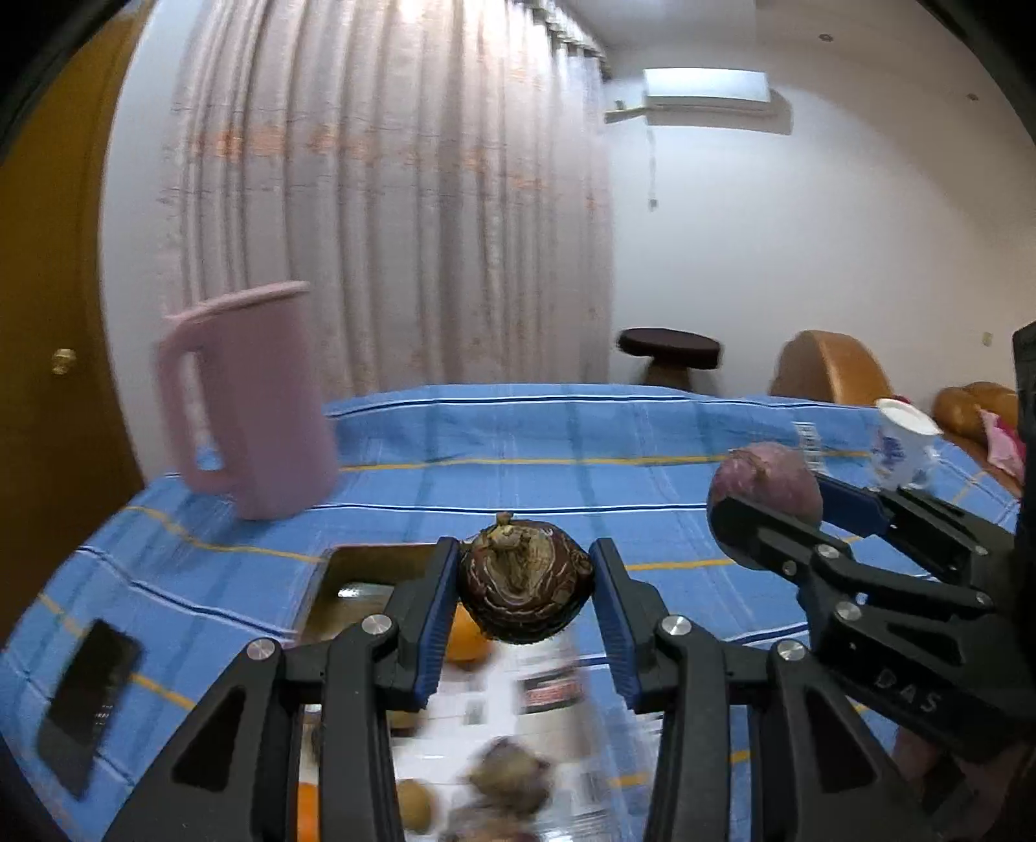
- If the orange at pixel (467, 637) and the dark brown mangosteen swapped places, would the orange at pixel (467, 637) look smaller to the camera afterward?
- no
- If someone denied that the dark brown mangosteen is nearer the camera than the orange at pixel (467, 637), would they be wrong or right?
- wrong
